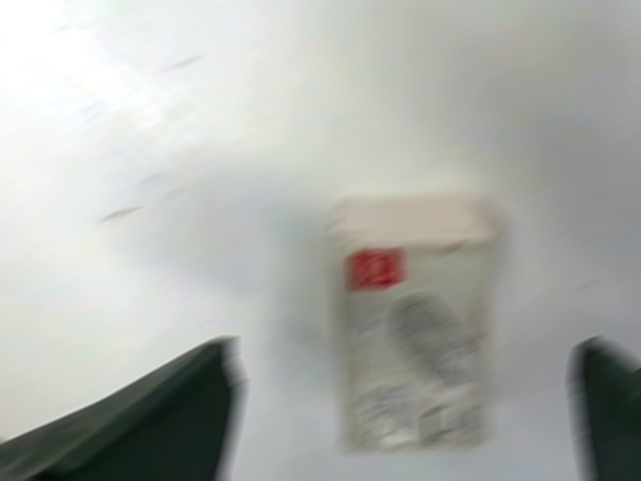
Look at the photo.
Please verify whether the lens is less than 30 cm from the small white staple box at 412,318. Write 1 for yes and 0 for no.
1

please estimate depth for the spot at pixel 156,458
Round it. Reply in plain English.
Roughly 11 cm.

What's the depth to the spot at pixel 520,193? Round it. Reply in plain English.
Close to 15 cm.

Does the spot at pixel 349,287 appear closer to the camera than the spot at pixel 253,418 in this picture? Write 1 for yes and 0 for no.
1

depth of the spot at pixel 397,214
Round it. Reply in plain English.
Roughly 15 cm.

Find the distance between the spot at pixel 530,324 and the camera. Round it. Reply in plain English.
16 cm from the camera.

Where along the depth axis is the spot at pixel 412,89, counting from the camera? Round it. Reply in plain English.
Depth: 14 cm.

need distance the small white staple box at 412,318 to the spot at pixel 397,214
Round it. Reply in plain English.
I get 2 cm.

